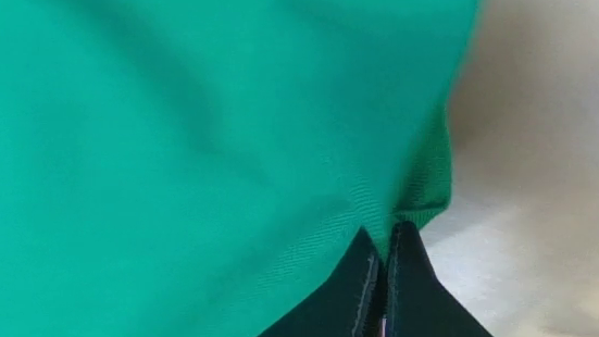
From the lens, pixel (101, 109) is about 23.2 centimeters away.
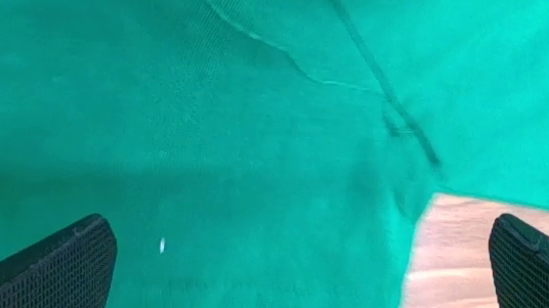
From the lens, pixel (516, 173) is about 24.3 centimeters away.
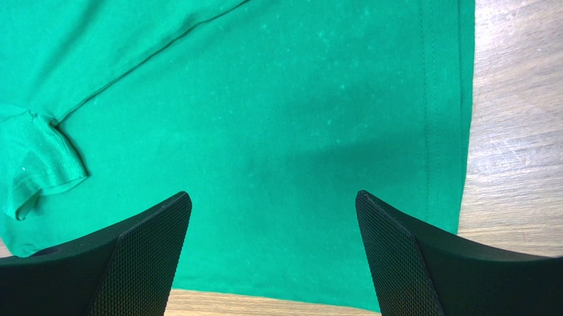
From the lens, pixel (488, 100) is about 17.4 centimeters away.
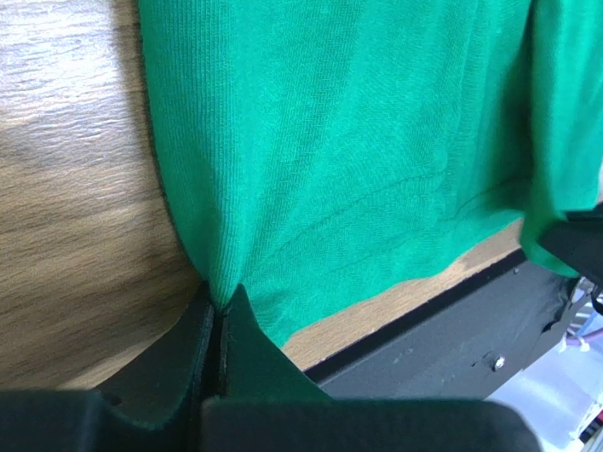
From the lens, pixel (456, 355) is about 32.8 centimeters away.
